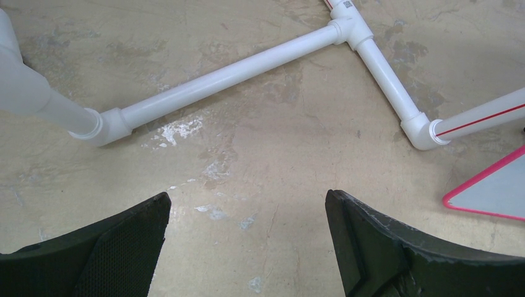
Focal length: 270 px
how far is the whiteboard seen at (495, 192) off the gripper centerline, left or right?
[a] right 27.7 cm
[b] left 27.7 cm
[a] right 27.7 cm
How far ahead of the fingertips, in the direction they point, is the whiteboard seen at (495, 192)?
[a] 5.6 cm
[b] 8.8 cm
[b] 8.8 cm
